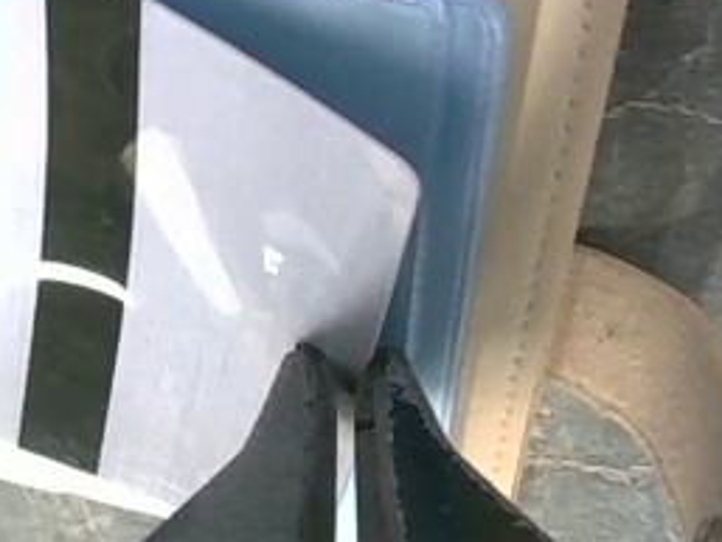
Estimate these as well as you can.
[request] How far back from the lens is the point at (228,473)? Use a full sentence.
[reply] The point at (228,473) appears at a camera distance of 0.104 m.
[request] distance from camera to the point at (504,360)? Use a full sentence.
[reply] The point at (504,360) appears at a camera distance of 0.152 m.
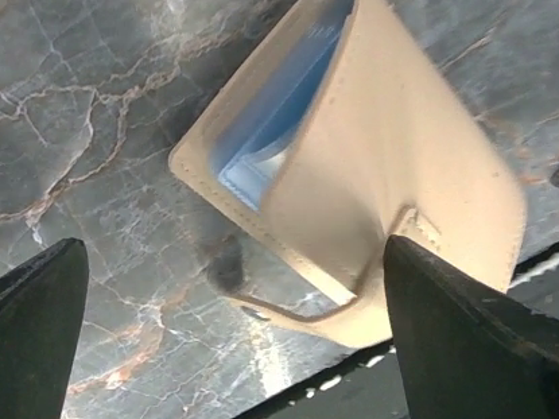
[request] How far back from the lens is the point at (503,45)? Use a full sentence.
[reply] The point at (503,45) appears at a camera distance of 0.205 m.
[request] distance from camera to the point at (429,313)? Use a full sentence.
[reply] The point at (429,313) appears at a camera distance of 0.116 m.
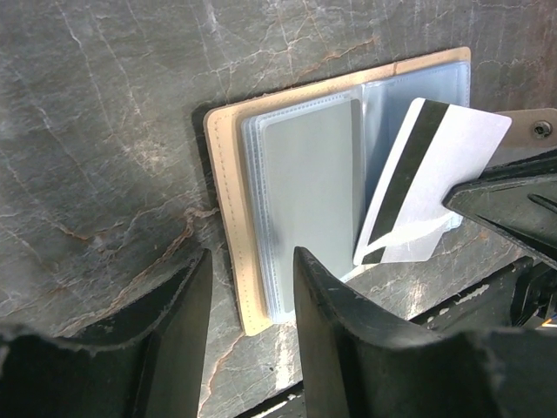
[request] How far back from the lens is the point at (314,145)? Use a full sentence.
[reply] The point at (314,145) appears at a camera distance of 0.160 m.
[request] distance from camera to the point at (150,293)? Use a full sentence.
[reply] The point at (150,293) appears at a camera distance of 0.096 m.
